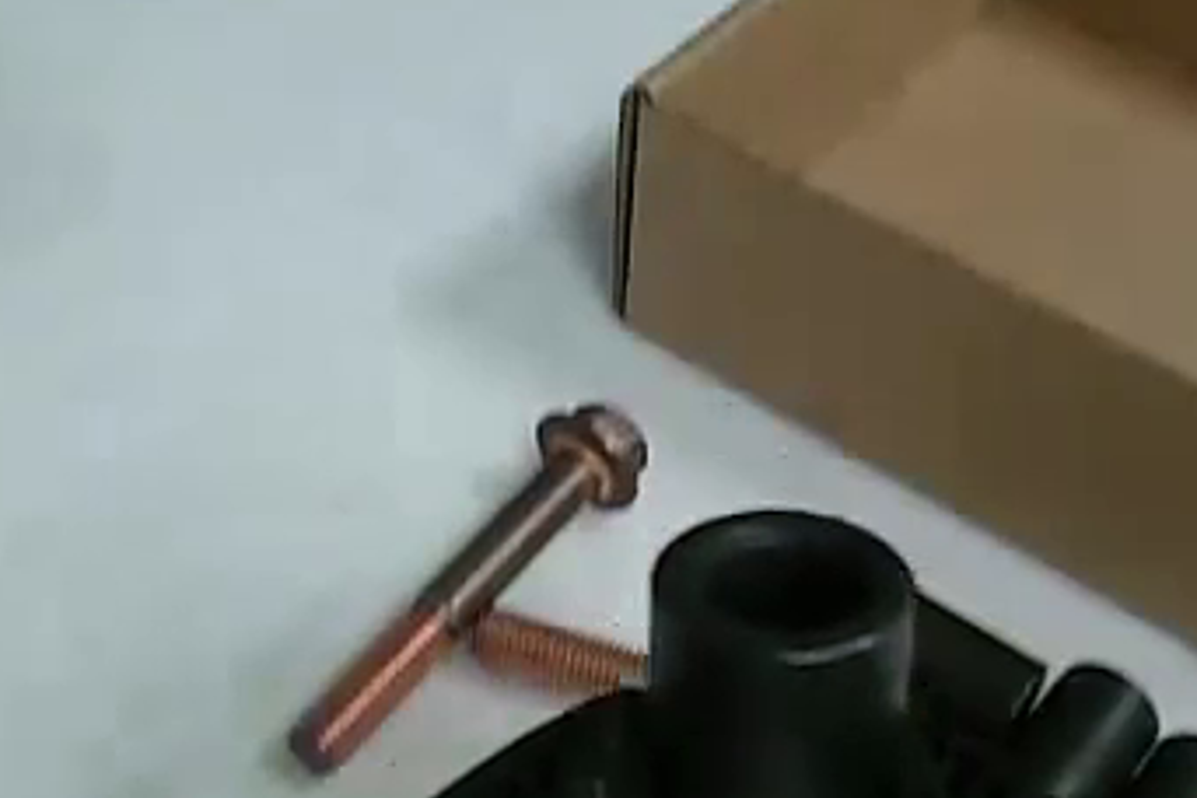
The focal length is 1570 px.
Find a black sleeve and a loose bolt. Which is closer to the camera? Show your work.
Black sleeve: pixel (778, 691), depth ~ 11.5 cm
Loose bolt: pixel (467, 582), depth ~ 24.9 cm
Comparison: 11.5 < 24.9
Closer: black sleeve
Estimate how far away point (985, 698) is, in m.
0.245
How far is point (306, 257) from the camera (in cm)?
30.3
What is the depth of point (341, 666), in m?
0.246
